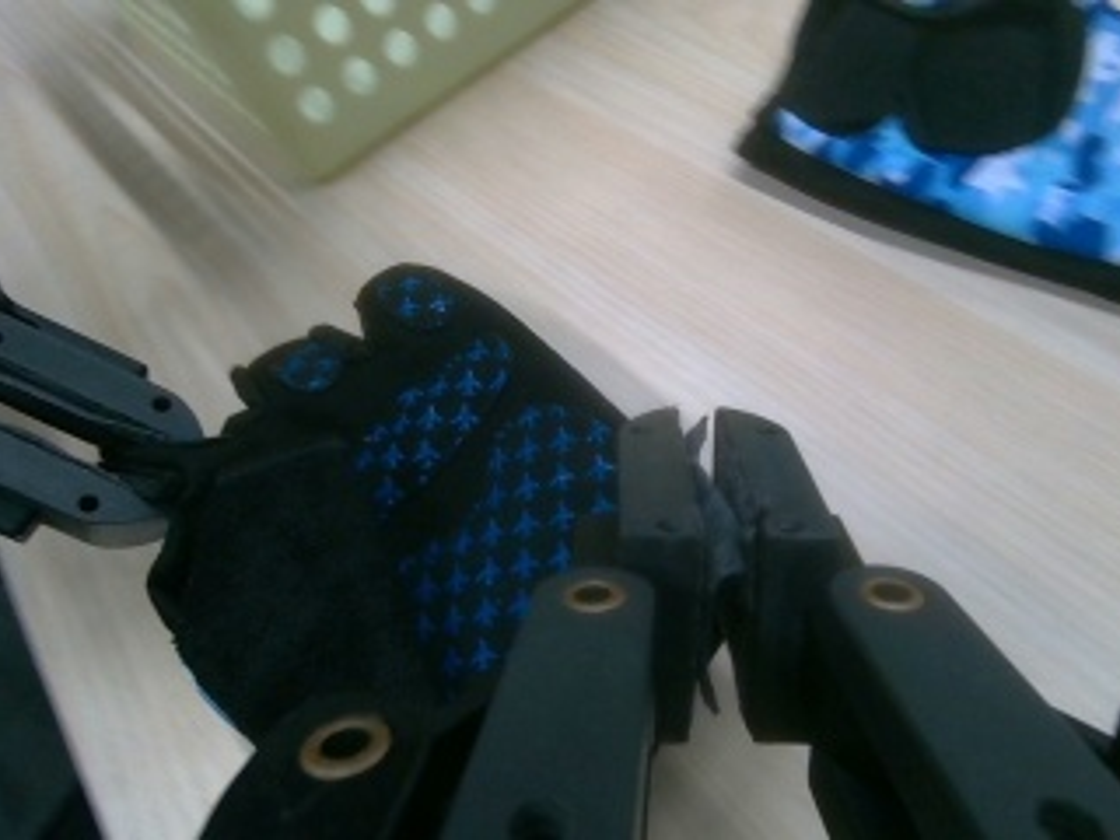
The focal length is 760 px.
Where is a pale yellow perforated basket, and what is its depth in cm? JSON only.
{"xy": [330, 71], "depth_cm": 21.0}
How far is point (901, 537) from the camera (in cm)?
13.9
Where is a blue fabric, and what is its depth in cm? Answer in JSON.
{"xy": [1055, 194], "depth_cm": 16.0}
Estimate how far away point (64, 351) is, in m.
0.133
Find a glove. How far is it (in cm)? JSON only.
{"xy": [383, 498], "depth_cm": 12.5}
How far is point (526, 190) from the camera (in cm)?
21.2
